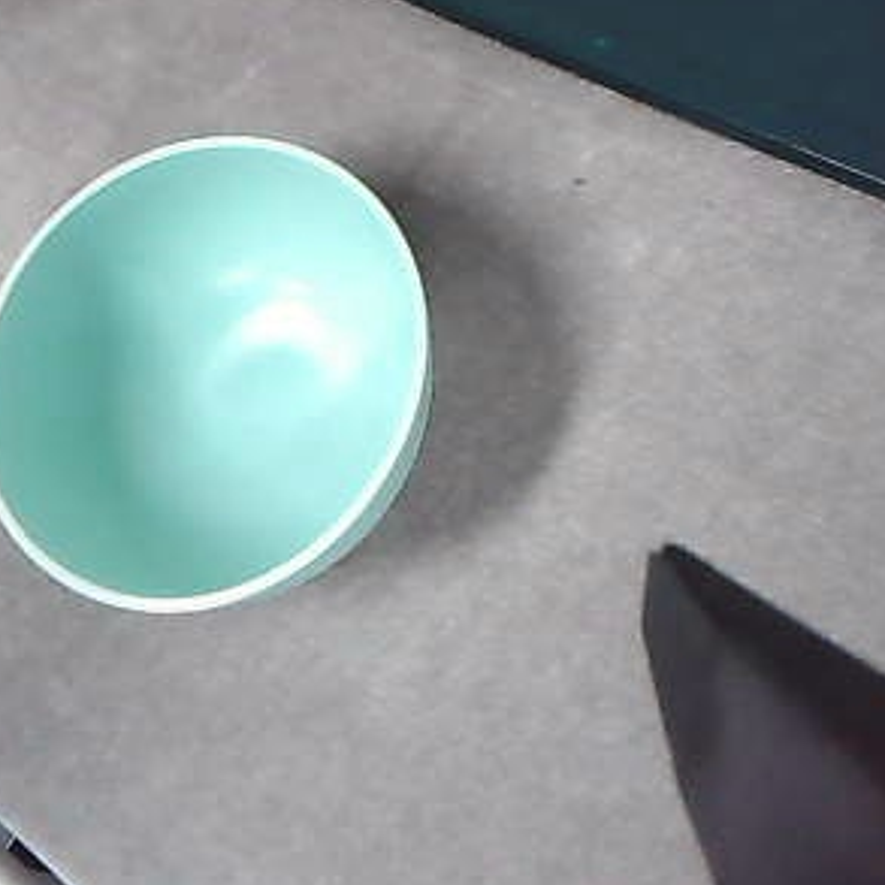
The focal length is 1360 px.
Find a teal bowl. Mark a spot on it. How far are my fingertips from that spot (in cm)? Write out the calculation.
Where the fingertips would meet: pixel (276, 594), depth ≈ 12.3 cm
Teal bowl: pixel (203, 345), depth ≈ 38.7 cm
Ahead = object depth − fingertip depth = 38.7 − 12.3 = 26.4 cm
Right of the fingertips ≈ -1.9 cm
Down from the fingertips ≈ -0.7 cm
Straight-line distance = √(ahead² + right² + down²) = √(26.4² + (-1.9)² + (-0.7)²) = 26.5 cm
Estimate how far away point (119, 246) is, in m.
0.371
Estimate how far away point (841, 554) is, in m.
0.313
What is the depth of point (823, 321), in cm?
33.4
